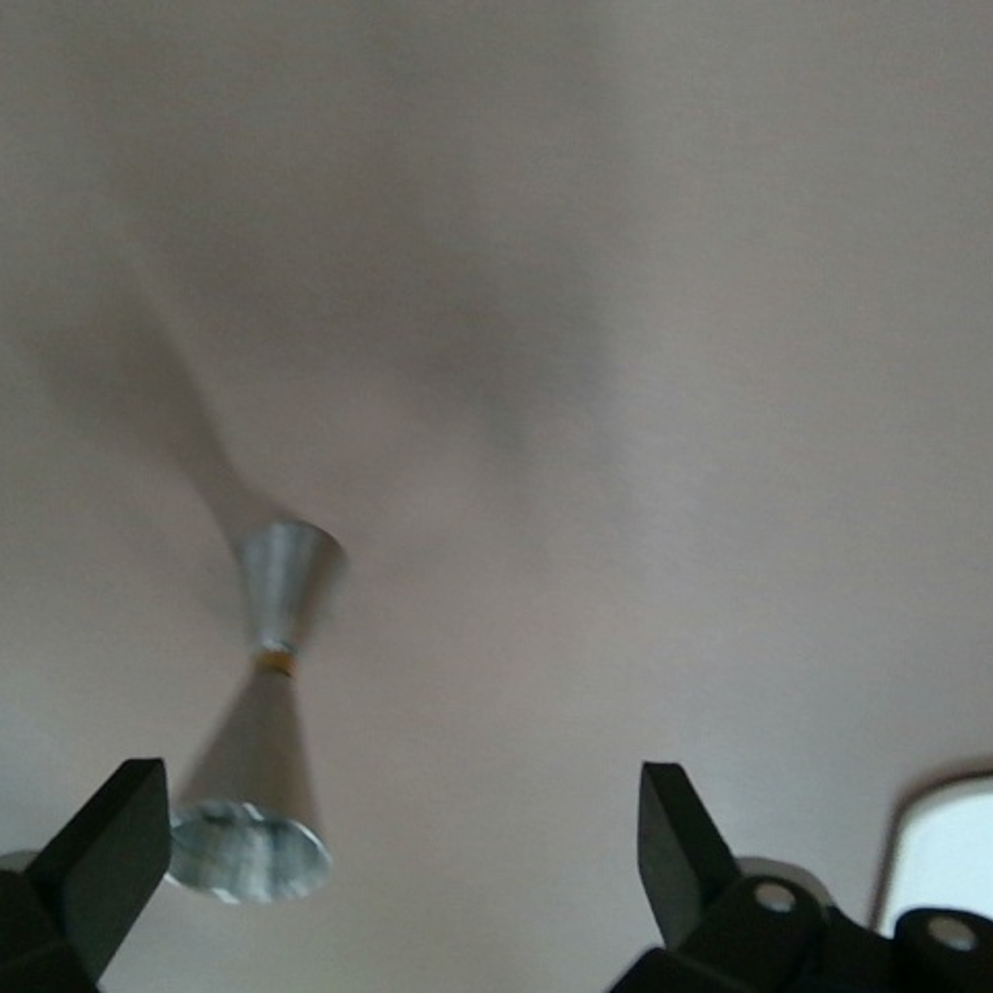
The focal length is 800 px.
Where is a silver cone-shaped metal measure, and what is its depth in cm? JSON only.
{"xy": [247, 843], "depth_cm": 22.0}
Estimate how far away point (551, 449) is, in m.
0.272
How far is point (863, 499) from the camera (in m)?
0.290
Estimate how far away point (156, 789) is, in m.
0.146
